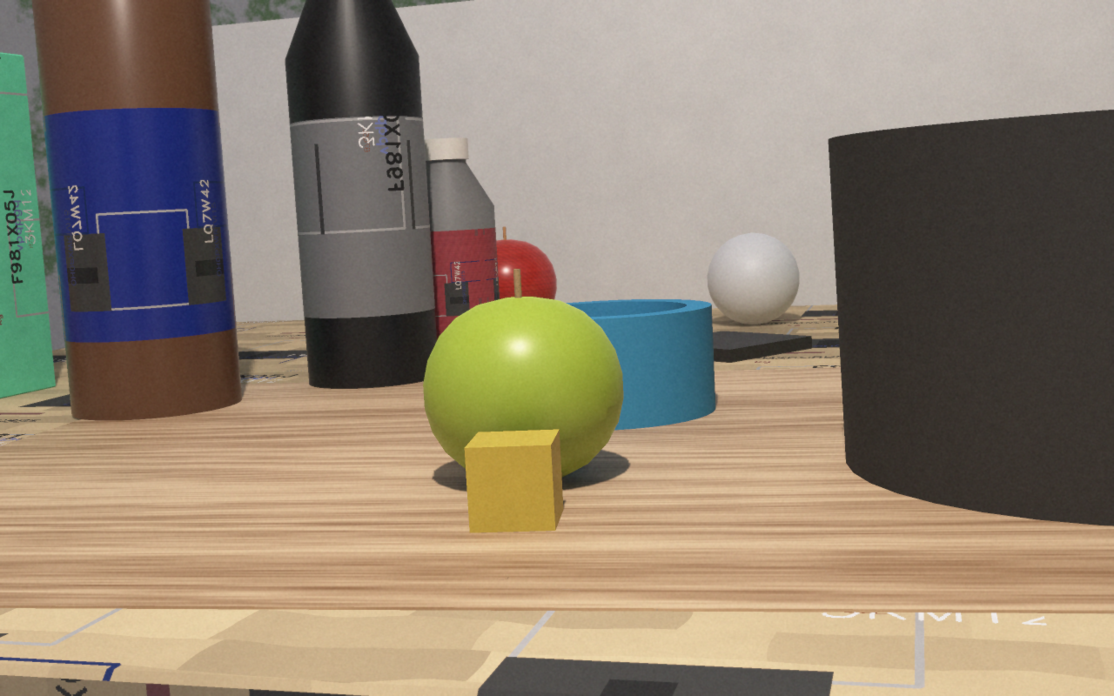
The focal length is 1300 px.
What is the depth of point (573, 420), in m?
0.432
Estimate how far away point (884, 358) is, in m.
0.413
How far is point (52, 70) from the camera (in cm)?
64.4
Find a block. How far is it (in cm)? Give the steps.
Location: (514, 481)
Edge pixels: (511, 431), (516, 531)
Size in the image = √((516 - 511)² + (531 - 431)²) = 100 px
Actual size ≈ 3.2 cm
Distance from the camera = focal length × actual size / size in the image = 1300 × 3.2 / 100 = 41.6 cm
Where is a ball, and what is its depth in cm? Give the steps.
Location: (753, 278)
Edge pixels: (707, 278), (799, 278)
Size in the image = 799 - 707 = 92 px
Actual size ≈ 6.6 cm
Distance from the camera = focal length × actual size / size in the image = 1300 × 6.6 / 92 = 93.3 cm
